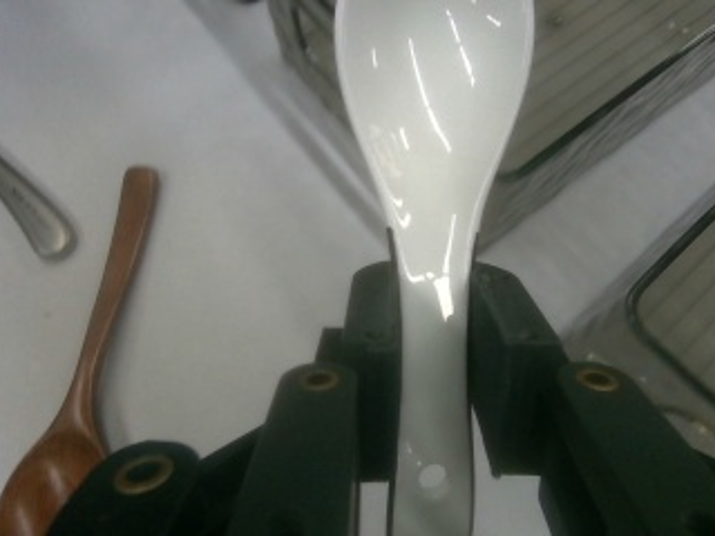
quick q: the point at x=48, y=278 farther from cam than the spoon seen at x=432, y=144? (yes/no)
Yes
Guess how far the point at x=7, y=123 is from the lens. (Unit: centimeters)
Roughly 25.2 centimeters
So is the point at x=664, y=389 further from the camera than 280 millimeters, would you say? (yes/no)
No
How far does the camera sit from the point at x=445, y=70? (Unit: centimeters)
Roughly 8.7 centimeters
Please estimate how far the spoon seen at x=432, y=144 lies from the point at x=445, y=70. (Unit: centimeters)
Roughly 1.4 centimeters
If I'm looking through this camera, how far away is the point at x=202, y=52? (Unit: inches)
Roughly 10.2 inches
